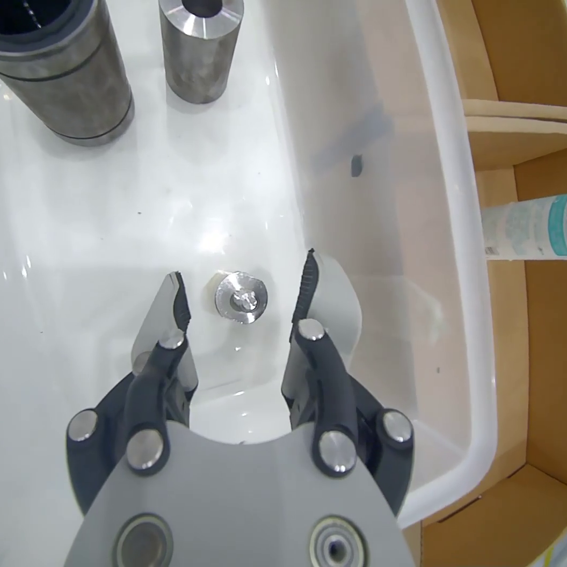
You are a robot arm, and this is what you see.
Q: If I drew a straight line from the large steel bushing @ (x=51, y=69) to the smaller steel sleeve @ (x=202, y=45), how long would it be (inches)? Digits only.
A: 2.5
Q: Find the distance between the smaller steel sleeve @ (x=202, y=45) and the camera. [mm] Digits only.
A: 112
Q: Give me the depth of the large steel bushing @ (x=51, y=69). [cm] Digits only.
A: 8.6
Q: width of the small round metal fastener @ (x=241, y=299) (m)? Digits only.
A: 0.025
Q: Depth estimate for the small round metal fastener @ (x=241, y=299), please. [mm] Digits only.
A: 118
